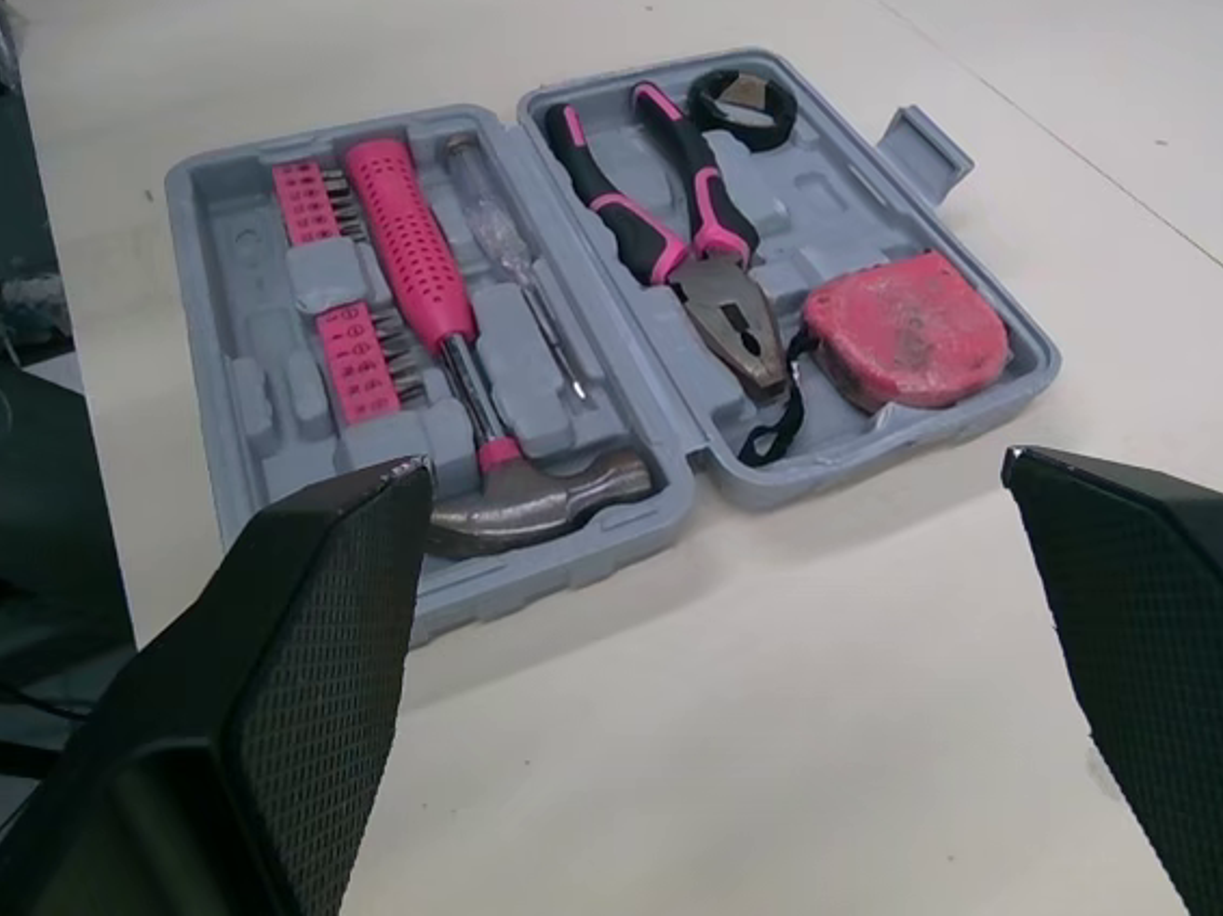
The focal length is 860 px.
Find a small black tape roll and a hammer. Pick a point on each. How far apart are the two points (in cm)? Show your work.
Small black tape roll: pixel (718, 89), depth ≈ 35.8 cm
Hammer: pixel (528, 506), depth ≈ 22.8 cm
Offset across the image ≈ 17.1 cm
Depth offset = 35.8 - 22.8 = 13.0 cm
Straight-line distance = √(offset across the image² + depth offset²) = √(17.1² + 13.0²) = 21.5 cm
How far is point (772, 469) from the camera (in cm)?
23.9
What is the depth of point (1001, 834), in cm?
19.6
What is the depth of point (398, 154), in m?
0.315
